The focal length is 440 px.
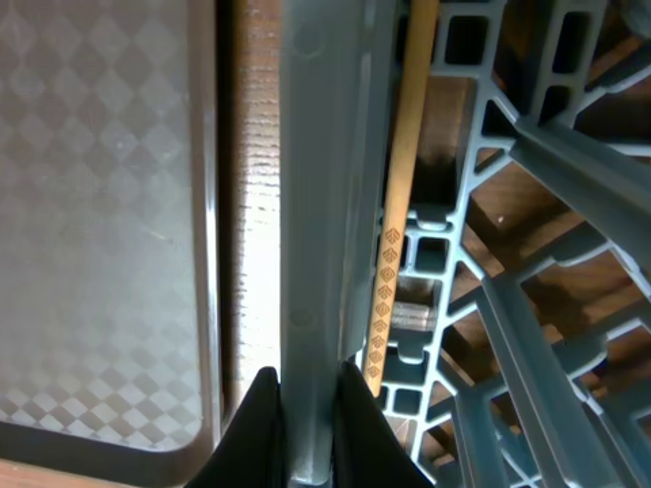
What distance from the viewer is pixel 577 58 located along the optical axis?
12.5 centimetres

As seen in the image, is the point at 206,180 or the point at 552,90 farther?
the point at 206,180

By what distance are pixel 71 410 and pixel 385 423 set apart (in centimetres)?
22.9

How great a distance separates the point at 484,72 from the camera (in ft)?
0.421

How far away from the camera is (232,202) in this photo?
6.57 inches

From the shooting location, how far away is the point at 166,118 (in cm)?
15.5

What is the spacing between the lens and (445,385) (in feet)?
0.589

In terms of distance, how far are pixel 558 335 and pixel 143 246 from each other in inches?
6.66

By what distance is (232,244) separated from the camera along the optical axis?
17.5cm

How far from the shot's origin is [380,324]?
6.42 inches

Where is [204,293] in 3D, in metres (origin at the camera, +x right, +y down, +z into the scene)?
(-0.052, 0.021, 0.185)

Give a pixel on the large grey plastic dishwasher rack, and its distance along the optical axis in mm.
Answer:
[309, 204], 59 mm

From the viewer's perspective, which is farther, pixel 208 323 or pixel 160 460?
pixel 160 460

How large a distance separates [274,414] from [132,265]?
0.450ft

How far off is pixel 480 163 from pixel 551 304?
0.066m

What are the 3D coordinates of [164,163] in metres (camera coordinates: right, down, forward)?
(-0.061, -0.030, 0.162)

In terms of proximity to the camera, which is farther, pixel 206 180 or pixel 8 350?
pixel 8 350

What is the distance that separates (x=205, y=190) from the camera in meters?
0.165
